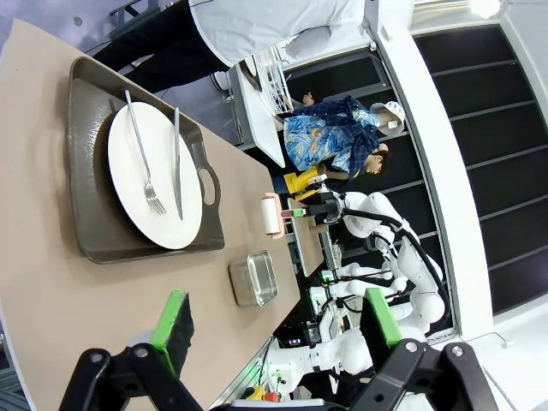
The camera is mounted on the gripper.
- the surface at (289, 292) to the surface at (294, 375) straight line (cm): 33.2
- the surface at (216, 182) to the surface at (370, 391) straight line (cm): 66.3
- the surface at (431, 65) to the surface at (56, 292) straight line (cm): 501.0
